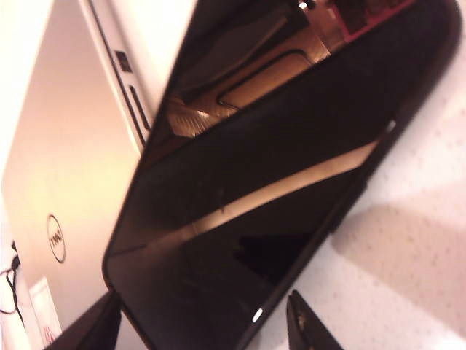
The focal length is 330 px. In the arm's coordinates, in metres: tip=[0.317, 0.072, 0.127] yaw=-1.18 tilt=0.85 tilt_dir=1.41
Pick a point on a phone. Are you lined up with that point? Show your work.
Phone: at (277, 183)
Where the gripper would land, going straight down: (263, 275)
Offset right in the picture ≈ 0.002 m
Offset up in the picture ≈ 0.032 m
Picture right, in the arm's axes = (cos(yaw), sin(yaw)) = (cos(-1.18), sin(-1.18)) = (0.381, -0.925)
Picture up, in the arm's axes = (-sin(yaw), cos(yaw)) = (0.925, 0.381)
Move = offset right × picture right + offset up × picture up = 0.002 × (0.381, -0.925) + 0.032 × (0.925, 0.381) = (0.030, 0.010) m
Goal = tip + move = (0.317, 0.072) + (0.030, 0.010) = (0.347, 0.082) m
Distance to move = √(0.030² + 0.010²) = 0.032 m
Lined up (within 0.02 m)? 0.032 ≥ 0.02, so no
